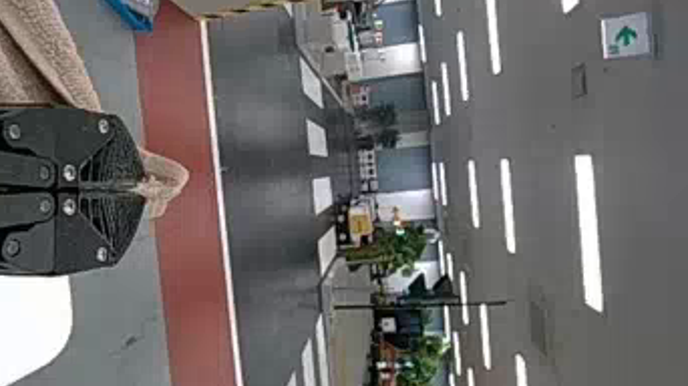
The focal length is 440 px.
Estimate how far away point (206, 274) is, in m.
2.71
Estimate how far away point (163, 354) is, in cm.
212.9
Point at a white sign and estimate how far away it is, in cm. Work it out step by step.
Position in the image: (628, 37)
Edges: (623, 16), (628, 54)
Apparent span = sqrt((628 - 623)**2 + (54 - 16)**2) = 38 px
True span ~ 21.4 cm
Distance from the camera = focal length * true span / apparent span = 440 * 21.4 / 38 = 247.8 cm
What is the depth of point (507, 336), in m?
6.42
